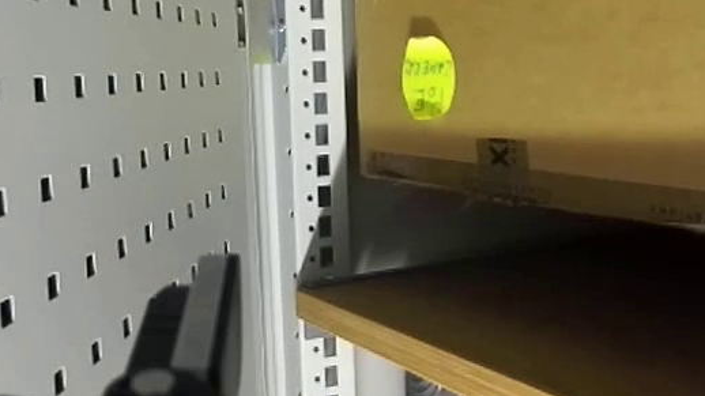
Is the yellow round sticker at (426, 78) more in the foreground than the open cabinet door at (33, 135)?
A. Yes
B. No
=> B. No
